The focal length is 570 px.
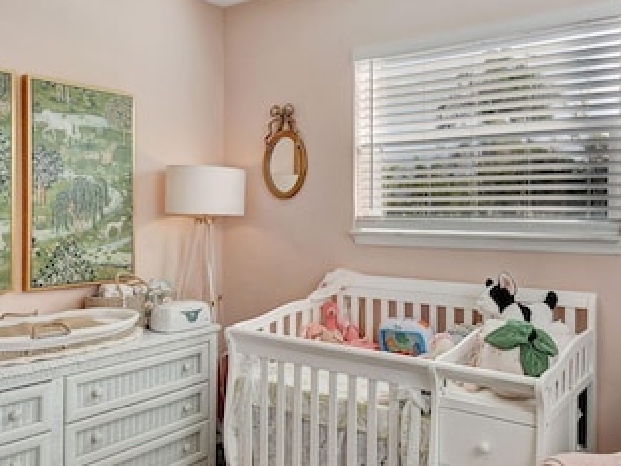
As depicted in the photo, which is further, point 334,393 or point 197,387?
point 197,387

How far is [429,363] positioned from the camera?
1899 mm

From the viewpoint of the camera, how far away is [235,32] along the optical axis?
3467 mm

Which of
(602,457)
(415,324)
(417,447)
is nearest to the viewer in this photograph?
(602,457)

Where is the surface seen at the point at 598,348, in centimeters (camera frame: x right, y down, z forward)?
(113, 45, 213)

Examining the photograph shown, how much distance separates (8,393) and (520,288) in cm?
195

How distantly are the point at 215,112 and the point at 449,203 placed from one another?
1.62 metres

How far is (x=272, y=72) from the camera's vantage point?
10.7ft

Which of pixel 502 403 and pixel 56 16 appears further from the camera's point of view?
pixel 56 16

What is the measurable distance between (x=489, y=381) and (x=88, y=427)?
1.61 metres

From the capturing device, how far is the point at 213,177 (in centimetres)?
302

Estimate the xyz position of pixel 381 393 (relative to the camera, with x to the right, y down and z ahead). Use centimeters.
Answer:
(28, 60, 220)

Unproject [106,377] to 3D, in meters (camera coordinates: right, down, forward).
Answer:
(-0.80, 0.57, 2.53)

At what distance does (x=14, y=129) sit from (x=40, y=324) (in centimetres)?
86

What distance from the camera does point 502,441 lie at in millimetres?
1776

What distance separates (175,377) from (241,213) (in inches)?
34.9

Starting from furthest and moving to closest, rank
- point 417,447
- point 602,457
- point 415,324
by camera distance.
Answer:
point 415,324, point 417,447, point 602,457

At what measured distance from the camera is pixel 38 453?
2354mm

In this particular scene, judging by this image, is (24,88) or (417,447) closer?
(417,447)

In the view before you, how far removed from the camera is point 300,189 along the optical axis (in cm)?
316

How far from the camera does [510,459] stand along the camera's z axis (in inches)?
69.4

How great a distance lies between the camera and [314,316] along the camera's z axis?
9.58 feet

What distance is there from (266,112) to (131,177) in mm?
797
